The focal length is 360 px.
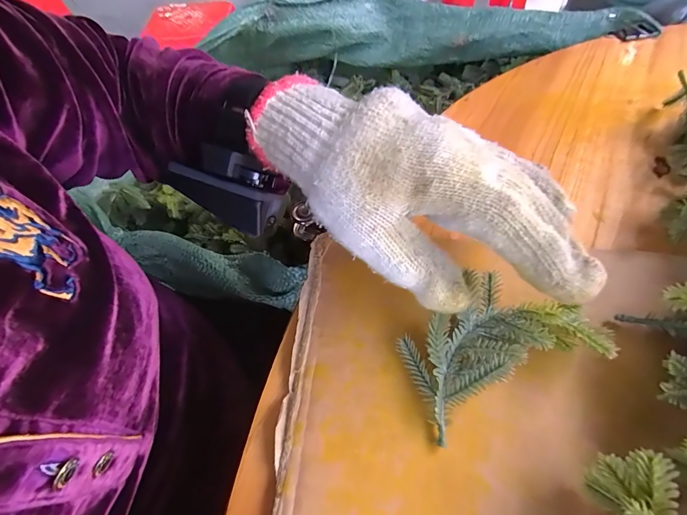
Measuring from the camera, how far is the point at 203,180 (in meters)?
0.206

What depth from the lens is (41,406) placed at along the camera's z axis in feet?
0.487

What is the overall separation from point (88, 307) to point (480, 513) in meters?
0.209

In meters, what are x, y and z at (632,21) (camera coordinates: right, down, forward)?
(0.364, -0.297, 0.450)

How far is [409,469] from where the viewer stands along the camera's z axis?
0.542 feet

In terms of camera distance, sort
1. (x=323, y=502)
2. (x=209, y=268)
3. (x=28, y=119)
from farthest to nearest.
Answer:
1. (x=209, y=268)
2. (x=28, y=119)
3. (x=323, y=502)

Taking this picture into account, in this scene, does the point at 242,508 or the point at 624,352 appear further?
the point at 624,352

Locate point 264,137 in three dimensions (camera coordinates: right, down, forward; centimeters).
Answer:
(-4.1, -6.3, 18.7)

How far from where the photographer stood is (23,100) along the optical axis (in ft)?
0.613

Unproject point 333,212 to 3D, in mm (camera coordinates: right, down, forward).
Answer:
(-5, -22, 173)

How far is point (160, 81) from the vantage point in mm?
223

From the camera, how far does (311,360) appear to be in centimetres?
19.8

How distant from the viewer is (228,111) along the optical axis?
0.204 meters

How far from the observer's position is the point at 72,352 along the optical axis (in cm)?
16.7

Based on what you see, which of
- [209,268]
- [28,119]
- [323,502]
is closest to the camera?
[323,502]

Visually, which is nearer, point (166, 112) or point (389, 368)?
point (389, 368)

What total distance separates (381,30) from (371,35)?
1.8 centimetres

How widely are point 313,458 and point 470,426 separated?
78 millimetres

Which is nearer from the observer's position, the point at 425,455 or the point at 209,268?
the point at 425,455

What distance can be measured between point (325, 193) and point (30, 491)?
6.61 inches

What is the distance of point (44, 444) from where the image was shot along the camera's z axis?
139mm

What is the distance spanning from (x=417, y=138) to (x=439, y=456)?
147mm

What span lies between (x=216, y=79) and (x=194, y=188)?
0.210 ft
